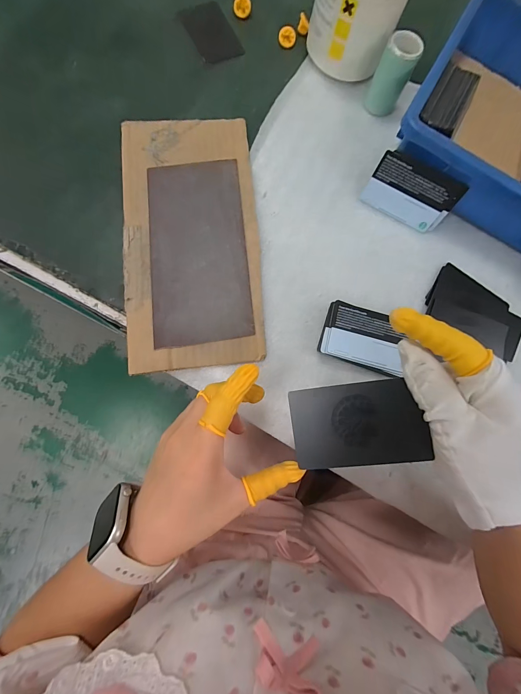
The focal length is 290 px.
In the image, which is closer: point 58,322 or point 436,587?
point 436,587

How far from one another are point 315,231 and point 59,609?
1.304ft

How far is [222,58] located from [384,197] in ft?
0.857

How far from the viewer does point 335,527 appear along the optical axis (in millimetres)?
430

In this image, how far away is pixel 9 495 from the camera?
890mm

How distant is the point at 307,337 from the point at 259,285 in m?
0.074

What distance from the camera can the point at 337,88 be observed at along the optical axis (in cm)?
35.7

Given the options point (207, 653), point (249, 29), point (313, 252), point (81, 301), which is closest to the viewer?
point (207, 653)

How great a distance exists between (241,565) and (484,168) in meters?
0.431

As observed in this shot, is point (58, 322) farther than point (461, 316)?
Yes

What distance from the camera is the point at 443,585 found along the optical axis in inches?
13.90

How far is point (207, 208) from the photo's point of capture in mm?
310

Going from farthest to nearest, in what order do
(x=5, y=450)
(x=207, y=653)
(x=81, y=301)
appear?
(x=5, y=450), (x=81, y=301), (x=207, y=653)

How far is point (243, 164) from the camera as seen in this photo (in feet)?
1.064

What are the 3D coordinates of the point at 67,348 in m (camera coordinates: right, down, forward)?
(-0.659, 0.005, 1.001)

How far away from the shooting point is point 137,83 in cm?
33.7

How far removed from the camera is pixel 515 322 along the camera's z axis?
32.3 centimetres

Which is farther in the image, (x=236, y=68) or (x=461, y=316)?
(x=236, y=68)

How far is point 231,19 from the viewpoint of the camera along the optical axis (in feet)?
1.185

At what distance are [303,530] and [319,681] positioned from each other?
204mm

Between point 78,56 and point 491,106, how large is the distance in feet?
1.641

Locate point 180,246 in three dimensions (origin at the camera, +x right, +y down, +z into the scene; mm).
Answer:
(-81, -103, 299)

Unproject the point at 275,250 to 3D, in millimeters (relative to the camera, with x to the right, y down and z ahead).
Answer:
(16, -105, 318)
